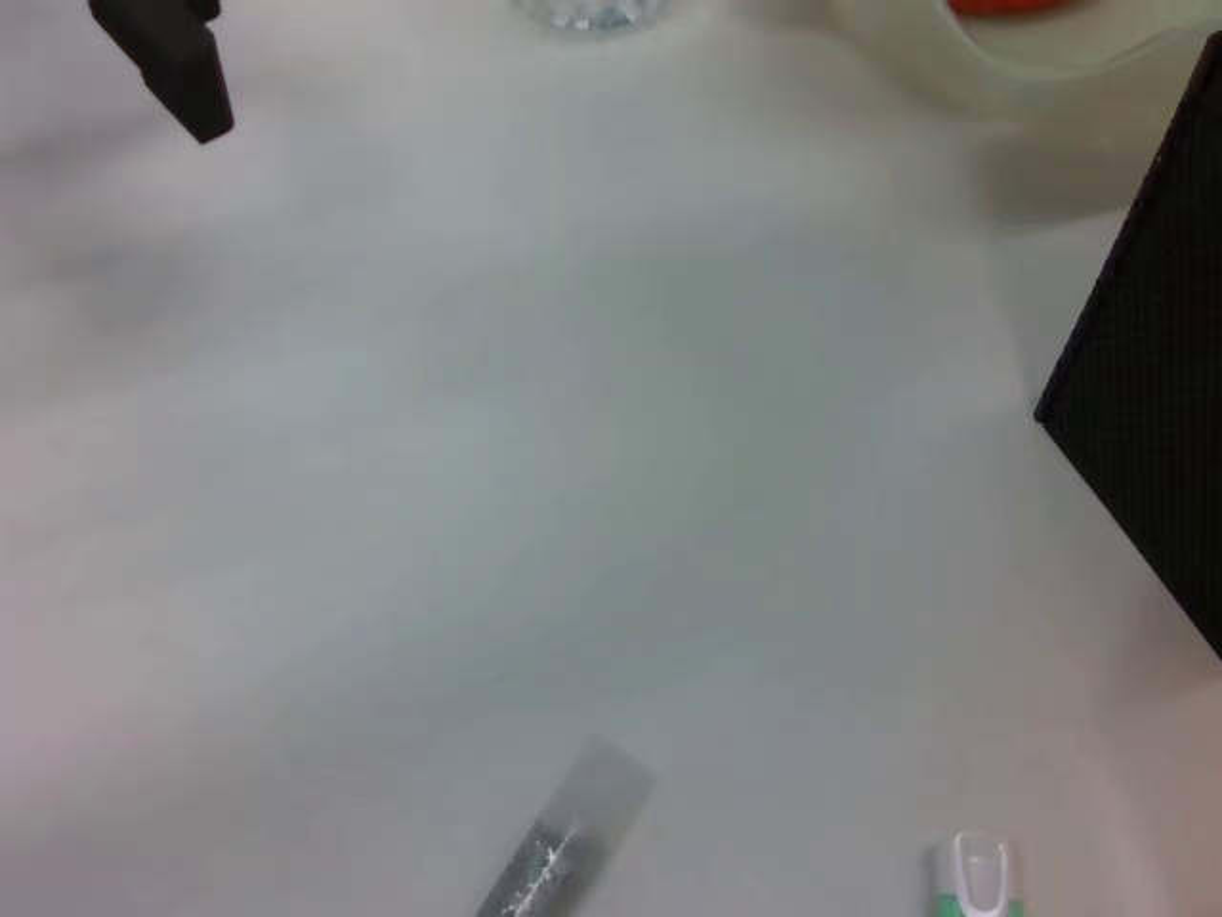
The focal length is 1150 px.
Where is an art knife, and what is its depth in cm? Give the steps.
Position in the image: (980, 877)
Endpoints: (928, 874), (1016, 874)
Apparent span = 1016 - 928 = 88 px
Real span ≈ 1.6 cm
Distance = focal length * real span / apparent span = 1150 * 1.6 / 88 = 20.9 cm
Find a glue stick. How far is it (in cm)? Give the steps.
Position in the image: (566, 841)
Endpoints: (533, 822), (602, 869)
Apparent span = sqrt((602 - 533)^2 + (869 - 822)^2) = 83 px
Real span ≈ 1.6 cm
Distance = focal length * real span / apparent span = 1150 * 1.6 / 83 = 22.2 cm
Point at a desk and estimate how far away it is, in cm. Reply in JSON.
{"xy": [535, 419], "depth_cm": 28.1}
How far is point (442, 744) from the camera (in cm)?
24.0
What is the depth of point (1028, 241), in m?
0.30
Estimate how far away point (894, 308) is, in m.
0.29
